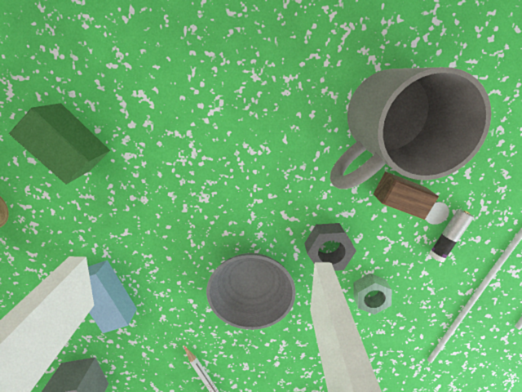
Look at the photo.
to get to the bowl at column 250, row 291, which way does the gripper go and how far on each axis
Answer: right by 1.0cm, down by 13.5cm, forward by 18.4cm
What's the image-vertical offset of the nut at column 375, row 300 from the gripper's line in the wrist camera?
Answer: down by 14.2cm
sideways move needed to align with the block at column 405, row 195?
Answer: right by 13.9cm
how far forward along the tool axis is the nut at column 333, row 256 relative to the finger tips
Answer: about 17.8cm
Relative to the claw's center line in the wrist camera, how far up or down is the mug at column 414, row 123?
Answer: up by 3.1cm
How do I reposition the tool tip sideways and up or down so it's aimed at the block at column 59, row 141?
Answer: left by 12.8cm, up by 2.2cm
